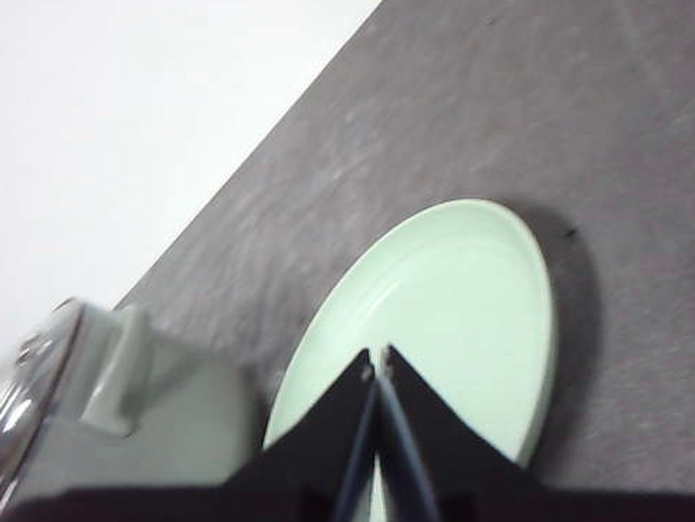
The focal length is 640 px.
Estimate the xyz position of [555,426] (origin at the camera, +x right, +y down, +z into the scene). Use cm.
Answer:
(8.0, 6.4, 24.6)

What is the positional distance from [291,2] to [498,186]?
0.509 m

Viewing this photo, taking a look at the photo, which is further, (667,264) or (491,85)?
(491,85)

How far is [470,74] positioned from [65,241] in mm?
786

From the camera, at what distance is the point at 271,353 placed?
0.498 metres

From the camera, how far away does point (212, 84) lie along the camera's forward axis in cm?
83.9

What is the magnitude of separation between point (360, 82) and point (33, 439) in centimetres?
46.1

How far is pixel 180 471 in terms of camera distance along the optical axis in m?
0.351

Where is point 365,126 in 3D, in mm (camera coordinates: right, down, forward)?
(16, -123, 583)

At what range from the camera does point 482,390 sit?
0.281 metres

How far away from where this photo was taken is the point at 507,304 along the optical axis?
0.960 ft

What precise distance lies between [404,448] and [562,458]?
168 mm

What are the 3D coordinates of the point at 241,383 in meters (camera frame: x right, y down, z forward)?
(-0.070, 0.081, 0.431)

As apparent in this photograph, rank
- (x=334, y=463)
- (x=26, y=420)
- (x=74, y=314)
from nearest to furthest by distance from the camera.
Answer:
(x=334, y=463) → (x=26, y=420) → (x=74, y=314)

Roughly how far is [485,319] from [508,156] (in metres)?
0.113

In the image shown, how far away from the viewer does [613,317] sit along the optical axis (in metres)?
0.249

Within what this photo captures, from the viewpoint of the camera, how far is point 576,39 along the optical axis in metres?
0.367

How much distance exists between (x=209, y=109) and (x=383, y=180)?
452 mm

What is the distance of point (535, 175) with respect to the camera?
13.21 inches

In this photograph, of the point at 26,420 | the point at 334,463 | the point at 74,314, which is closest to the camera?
the point at 334,463

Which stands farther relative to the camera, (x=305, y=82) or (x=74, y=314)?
(x=305, y=82)

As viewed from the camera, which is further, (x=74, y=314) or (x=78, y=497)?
(x=74, y=314)

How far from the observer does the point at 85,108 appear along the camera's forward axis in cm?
87.3
